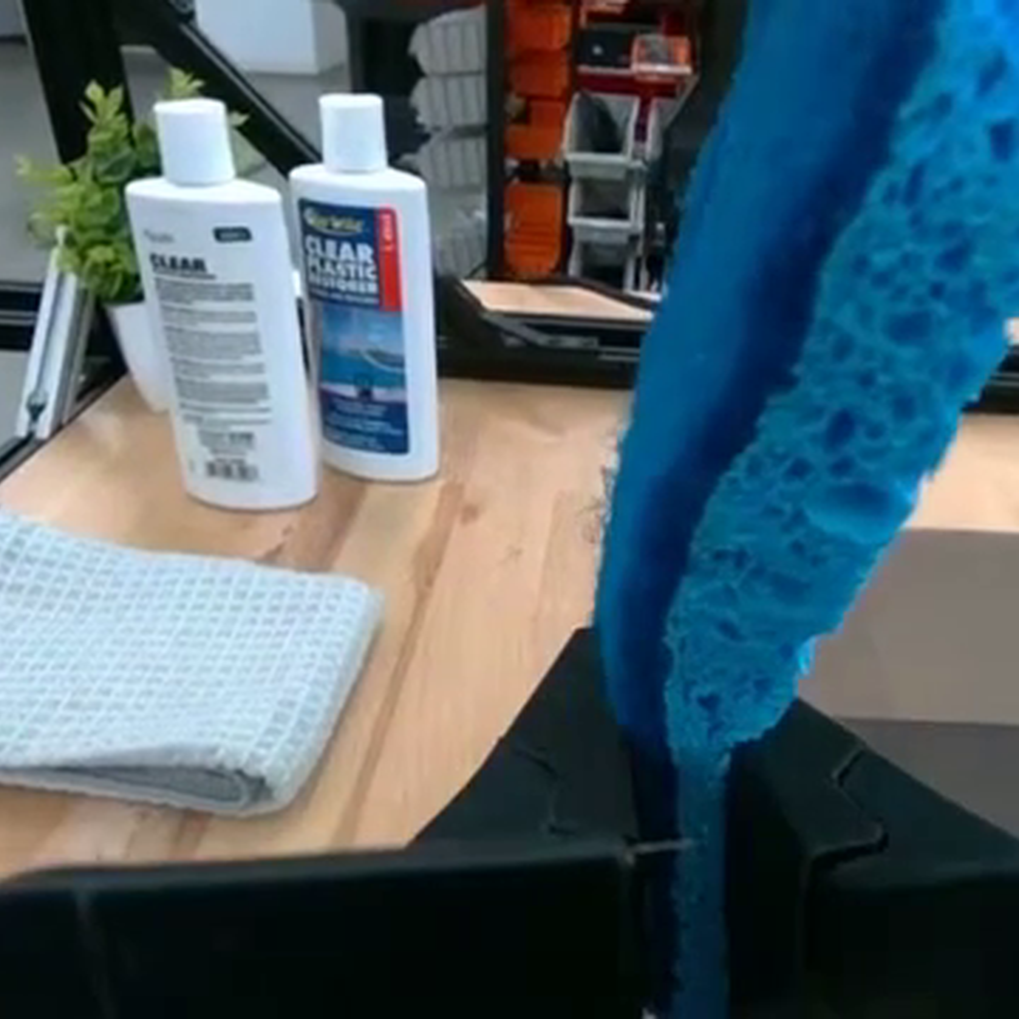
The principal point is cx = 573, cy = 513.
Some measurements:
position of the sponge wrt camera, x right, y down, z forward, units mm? (19, -10, 62)
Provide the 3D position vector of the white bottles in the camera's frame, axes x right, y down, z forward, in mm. (-143, -84, 391)
